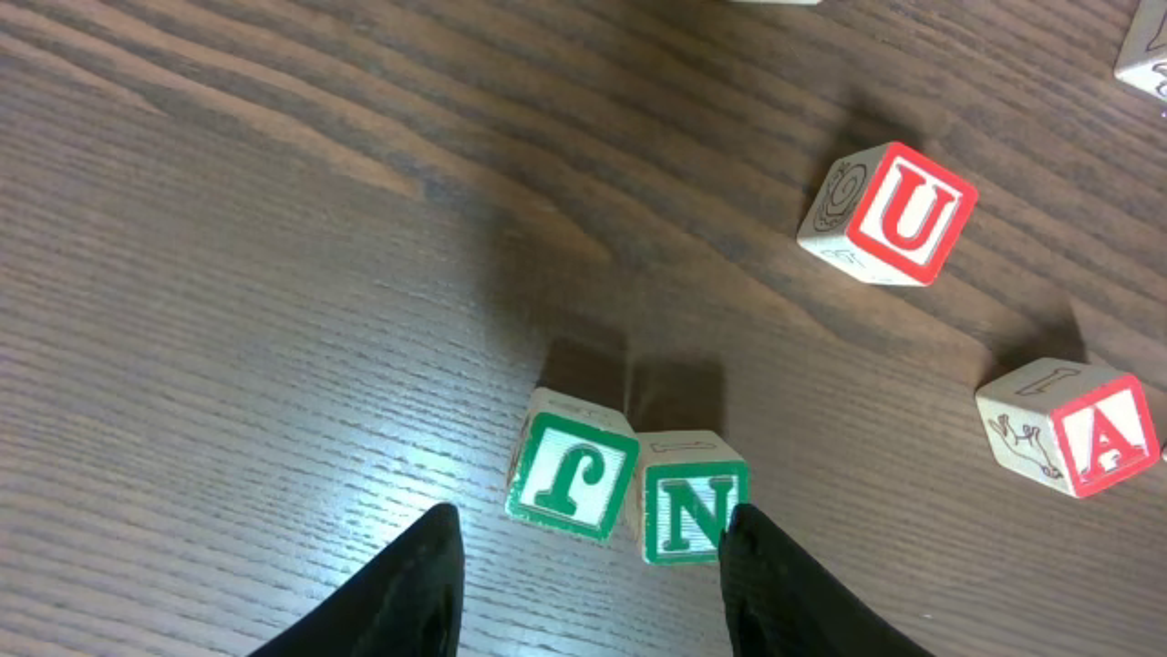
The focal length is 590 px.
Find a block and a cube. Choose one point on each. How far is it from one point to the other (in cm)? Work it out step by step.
Block: at (894, 207), depth ≈ 16.0 cm
Cube: at (577, 449), depth ≈ 15.7 cm
Difference across the image ≈ 10.8 cm
Depth difference = 16.0 - 15.7 = 0.3 cm
Straight-line distance = √(difference across the image² + depth difference²) = √(10.8² + 0.3²) = 10.8 cm
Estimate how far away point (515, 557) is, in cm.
18.9
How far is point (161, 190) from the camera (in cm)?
16.8
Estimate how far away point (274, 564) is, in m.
0.182
